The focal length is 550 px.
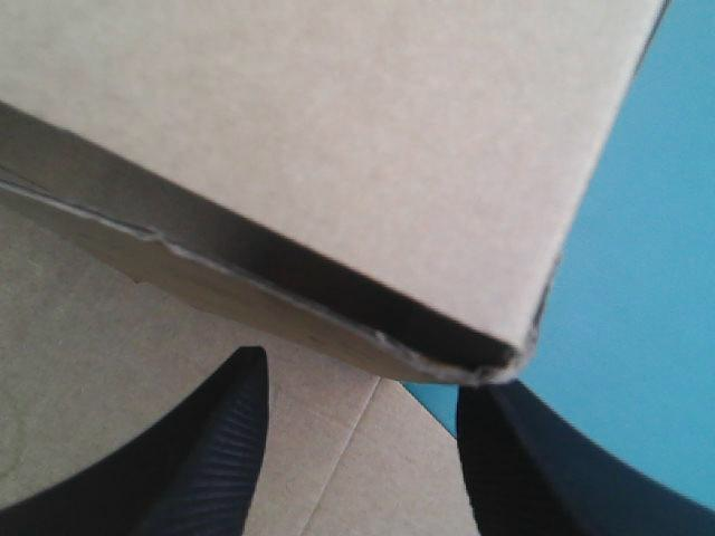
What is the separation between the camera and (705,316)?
0.272m

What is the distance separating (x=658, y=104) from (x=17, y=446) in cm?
34.7

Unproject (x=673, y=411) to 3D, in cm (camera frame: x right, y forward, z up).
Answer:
(15.2, 26.8, -8.1)

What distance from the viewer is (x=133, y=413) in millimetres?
255

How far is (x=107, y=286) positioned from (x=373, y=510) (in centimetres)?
15.9

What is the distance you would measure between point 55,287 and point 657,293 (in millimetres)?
287

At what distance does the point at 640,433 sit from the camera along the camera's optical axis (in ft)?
0.876

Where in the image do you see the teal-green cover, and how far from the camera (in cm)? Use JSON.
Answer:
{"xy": [637, 280], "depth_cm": 27.5}

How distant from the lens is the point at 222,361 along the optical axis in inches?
10.01

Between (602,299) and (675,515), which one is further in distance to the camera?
(602,299)

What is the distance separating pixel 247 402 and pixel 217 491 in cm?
1.9

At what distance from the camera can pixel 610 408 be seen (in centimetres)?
26.9

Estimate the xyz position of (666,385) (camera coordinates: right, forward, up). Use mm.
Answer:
(150, 269, -69)

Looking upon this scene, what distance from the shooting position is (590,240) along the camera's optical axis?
278 mm

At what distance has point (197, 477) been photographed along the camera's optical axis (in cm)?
7.5

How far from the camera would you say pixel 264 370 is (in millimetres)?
116

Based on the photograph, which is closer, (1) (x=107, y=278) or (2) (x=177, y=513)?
(2) (x=177, y=513)
